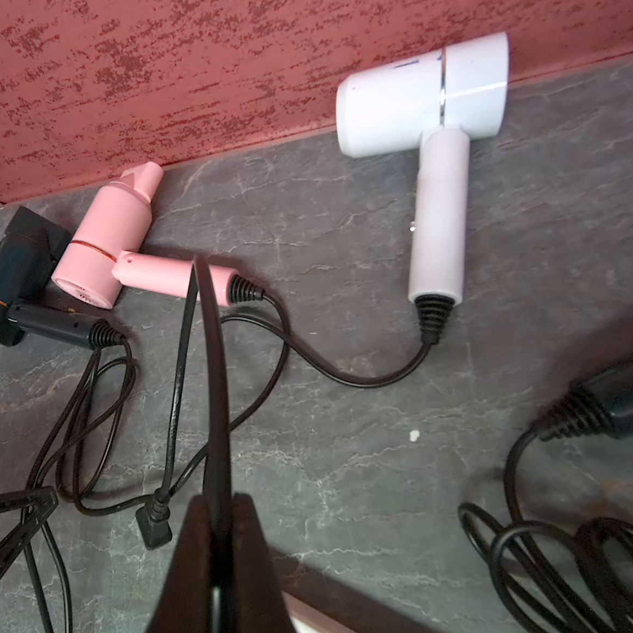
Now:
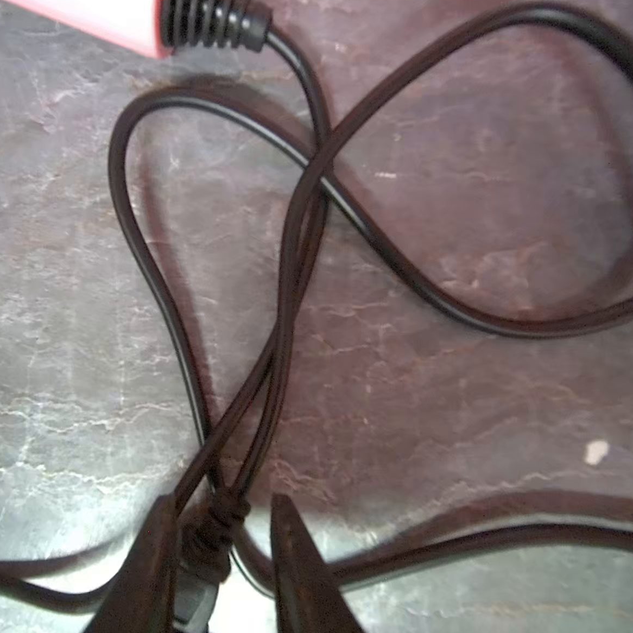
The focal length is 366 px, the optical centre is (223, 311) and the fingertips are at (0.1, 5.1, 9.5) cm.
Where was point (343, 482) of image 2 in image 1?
[305, 458]
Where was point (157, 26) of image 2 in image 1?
[227, 297]
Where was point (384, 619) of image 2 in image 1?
[328, 524]
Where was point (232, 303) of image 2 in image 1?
[257, 387]
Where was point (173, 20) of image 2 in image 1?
[231, 295]
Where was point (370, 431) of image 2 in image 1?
[315, 434]
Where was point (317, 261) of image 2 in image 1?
[287, 367]
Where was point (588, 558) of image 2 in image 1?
[419, 487]
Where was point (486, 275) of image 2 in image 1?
[355, 365]
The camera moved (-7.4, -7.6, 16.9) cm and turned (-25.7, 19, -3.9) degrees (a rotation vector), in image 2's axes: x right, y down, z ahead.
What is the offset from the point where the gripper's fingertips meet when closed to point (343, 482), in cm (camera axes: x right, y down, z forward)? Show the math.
Match in image 1: (305, 458)
Lens distortion: small
Without the rotation = (305, 458) rotated by (25.7, -19, 3.9) degrees = (175, 285)
Disparity in y = 285 - 482 = -197 px
Pixels from centre = 285 - 311 = -26 px
Depth = (focal length * move down - pixels from centre * move ahead) / disparity = (366 * (-7.6) - (-26) * 16.9) / (-197) = (-2781.6 - (-439.4)) / (-197) = -2342.2 / (-197) = 11.9 cm
Right of the camera ≈ 3.9 cm
Down from the camera ≈ 5.2 cm
From the fingertips = (right, down, depth) - fingertips = (3.9, 5.2, 11.9) - (0.1, 5.1, 9.5) = (3.8, 0.1, 2.4) cm
Is that point where the fingertips would close? no
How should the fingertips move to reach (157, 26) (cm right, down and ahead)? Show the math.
Match in image 1: (227, 297)
Lens distortion: small, but non-square pixels can throw off triangulation
Estimated depth ≈ 10.1 cm
Right of the camera ≈ -1.8 cm
Down from the camera ≈ -7.3 cm
From the fingertips = (right, down, depth) - fingertips = (-1.8, -7.3, 10.1) - (0.1, 5.1, 9.5) = (-1.9, -12.4, 0.6) cm
Is that point where the fingertips would close? no
